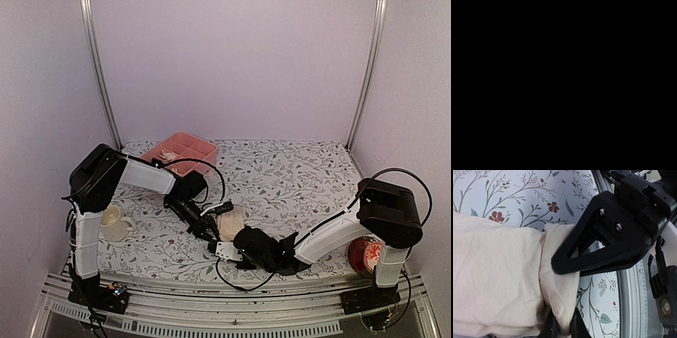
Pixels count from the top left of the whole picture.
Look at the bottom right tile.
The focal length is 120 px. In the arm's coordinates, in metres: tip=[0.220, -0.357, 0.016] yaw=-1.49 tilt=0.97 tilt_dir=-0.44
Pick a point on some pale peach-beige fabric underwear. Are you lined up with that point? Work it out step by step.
Pale peach-beige fabric underwear: at (495, 275)
Going straight down, the gripper lands at: (554, 310)
Error right in the picture: about -0.058 m
Error up in the picture: about 0.027 m
Picture right, in the arm's axes = (cos(yaw), sin(yaw)) = (cos(-1.49), sin(-1.49)) = (0.081, -0.997)
Picture up, in the arm's axes = (-sin(yaw), cos(yaw)) = (0.997, 0.081)
Move = error right * picture right + error up * picture up = -0.058 * (0.081, -0.997) + 0.027 * (0.997, 0.081) = (0.022, 0.060) m
Target = tip + move = (0.220, -0.357) + (0.022, 0.060) = (0.242, -0.297) m
Distance to move = sqrt(0.022^2 + 0.060^2) = 0.064 m
Lined up (within 0.02 m)? 0.064 >= 0.02, so no
